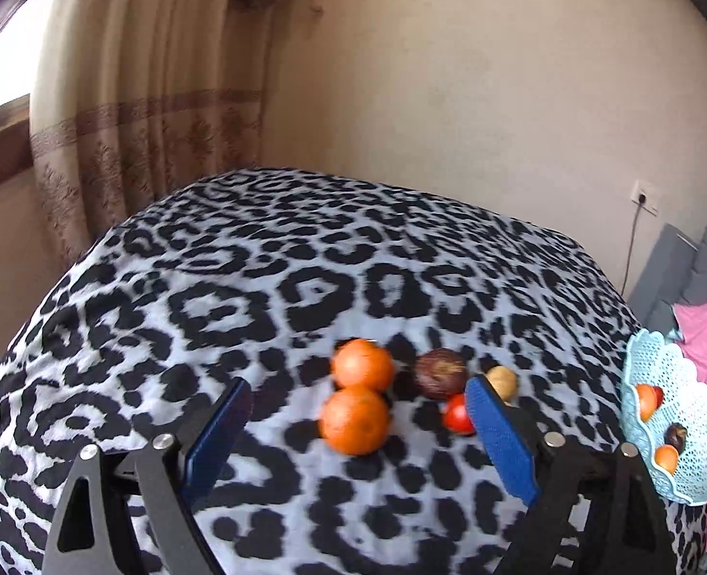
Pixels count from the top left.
<question>How much larger is the depth of point (543, 86) than that of point (278, 371), in meters? Tell me briefly.</question>
<answer>Depth-wise, point (543, 86) exceeds point (278, 371) by 0.460 m.</answer>
<question>Need depth of point (285, 468) from the camera. I need it in meters. Tell me briefly.</question>
<answer>From the viewpoint of this photo, point (285, 468) is 0.143 m away.</answer>
<question>Which is nearest the camera out of point (293, 294) and point (408, 417)? Tell me briefly.</question>
<answer>From the camera's viewpoint, the closer of point (293, 294) and point (408, 417) is point (408, 417).</answer>
<question>Order point (126, 150) and point (256, 121) by distance to the camera: which is closest? Tell me briefly.</question>
<answer>Of point (126, 150) and point (256, 121), the camera is closer to point (126, 150).</answer>
